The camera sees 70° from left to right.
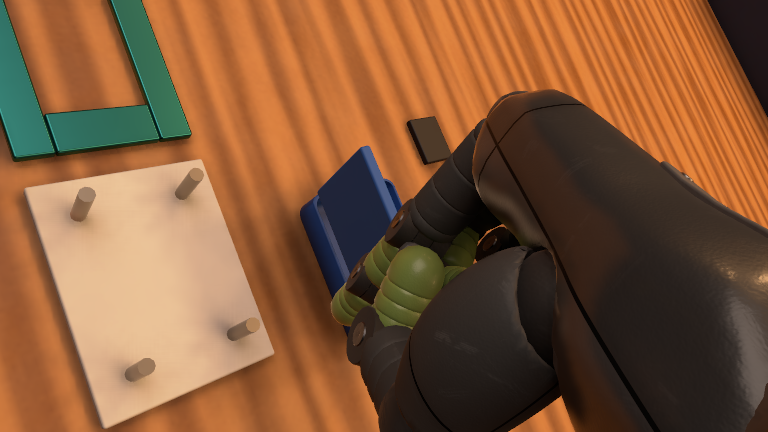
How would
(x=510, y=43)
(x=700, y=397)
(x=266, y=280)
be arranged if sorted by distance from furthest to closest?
1. (x=510, y=43)
2. (x=266, y=280)
3. (x=700, y=397)

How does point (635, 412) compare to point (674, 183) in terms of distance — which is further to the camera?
point (674, 183)

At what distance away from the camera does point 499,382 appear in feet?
0.325

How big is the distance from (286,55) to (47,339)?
0.313m

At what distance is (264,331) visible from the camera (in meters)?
0.409

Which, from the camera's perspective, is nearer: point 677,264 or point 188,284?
point 677,264

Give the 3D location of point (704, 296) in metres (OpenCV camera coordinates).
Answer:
(0.042, 0.011, 0.072)

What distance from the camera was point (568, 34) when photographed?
85.6cm

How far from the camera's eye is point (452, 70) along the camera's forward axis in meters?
0.658

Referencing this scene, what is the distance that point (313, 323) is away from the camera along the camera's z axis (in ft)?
1.452

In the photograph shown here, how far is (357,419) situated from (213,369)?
12.5cm

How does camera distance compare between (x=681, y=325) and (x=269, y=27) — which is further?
(x=269, y=27)

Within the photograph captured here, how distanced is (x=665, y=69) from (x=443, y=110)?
629 mm

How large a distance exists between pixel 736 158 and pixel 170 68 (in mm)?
1070

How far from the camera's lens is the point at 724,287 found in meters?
0.072

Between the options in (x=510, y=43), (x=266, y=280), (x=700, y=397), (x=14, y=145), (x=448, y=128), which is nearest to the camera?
(x=700, y=397)

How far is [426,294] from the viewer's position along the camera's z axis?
0.151m

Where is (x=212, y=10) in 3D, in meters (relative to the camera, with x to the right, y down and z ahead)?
(-0.152, -0.182, 0.489)

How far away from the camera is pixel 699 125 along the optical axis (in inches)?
40.57

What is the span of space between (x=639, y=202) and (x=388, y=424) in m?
0.071

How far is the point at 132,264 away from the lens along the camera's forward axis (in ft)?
1.220

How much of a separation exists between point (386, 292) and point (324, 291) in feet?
1.024

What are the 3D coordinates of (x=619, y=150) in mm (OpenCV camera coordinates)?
(45, -13, 107)
